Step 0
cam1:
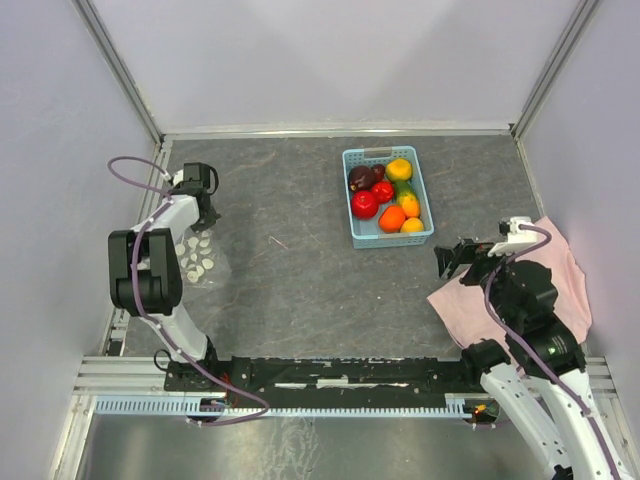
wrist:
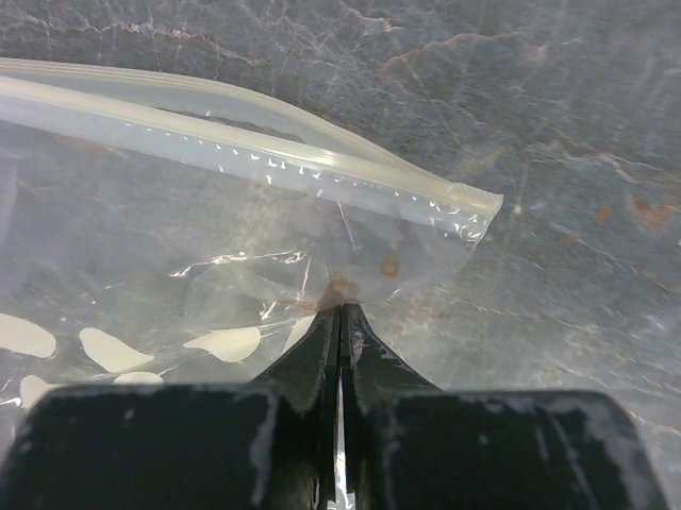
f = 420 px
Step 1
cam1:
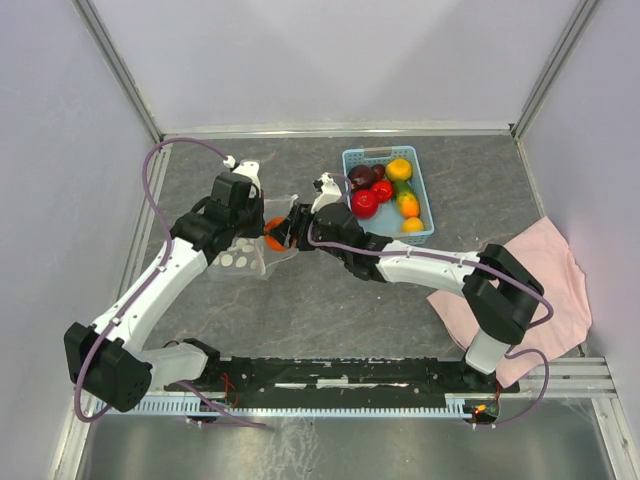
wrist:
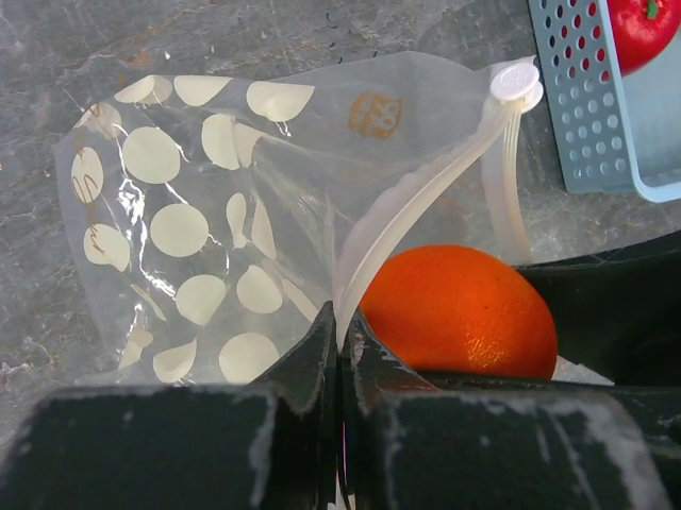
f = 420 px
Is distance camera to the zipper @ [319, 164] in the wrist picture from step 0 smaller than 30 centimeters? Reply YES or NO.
YES
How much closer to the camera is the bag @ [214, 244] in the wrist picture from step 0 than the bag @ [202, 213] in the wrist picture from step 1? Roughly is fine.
13 centimeters
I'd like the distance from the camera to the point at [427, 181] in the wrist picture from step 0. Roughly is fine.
~17 centimeters
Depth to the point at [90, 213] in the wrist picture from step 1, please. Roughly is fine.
~30 centimeters
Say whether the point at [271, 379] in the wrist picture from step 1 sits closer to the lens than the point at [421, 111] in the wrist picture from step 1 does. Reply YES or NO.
YES
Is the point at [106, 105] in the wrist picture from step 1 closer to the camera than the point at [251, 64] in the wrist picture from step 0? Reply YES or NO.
NO
